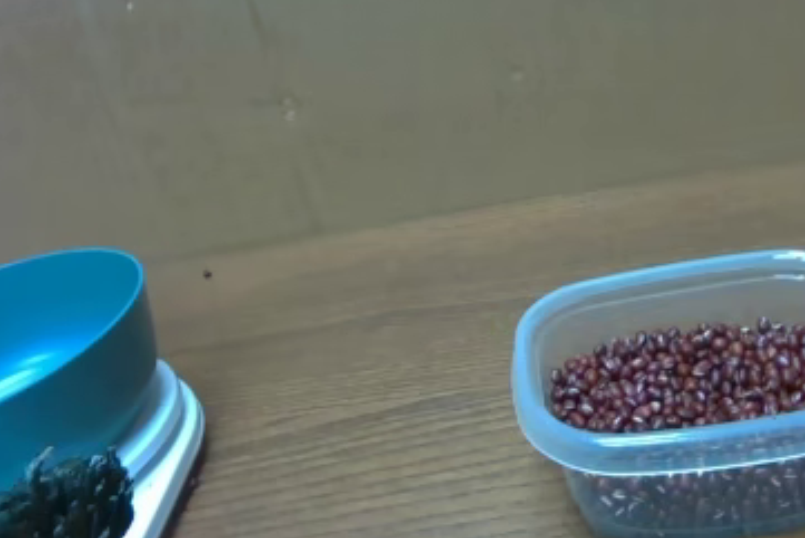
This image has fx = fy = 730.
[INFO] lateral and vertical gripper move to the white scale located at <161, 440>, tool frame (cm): left 16.6, down 17.6
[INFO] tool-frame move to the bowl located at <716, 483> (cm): right 8.3, down 12.0, forward 13.0
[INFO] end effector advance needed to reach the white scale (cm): 21.6
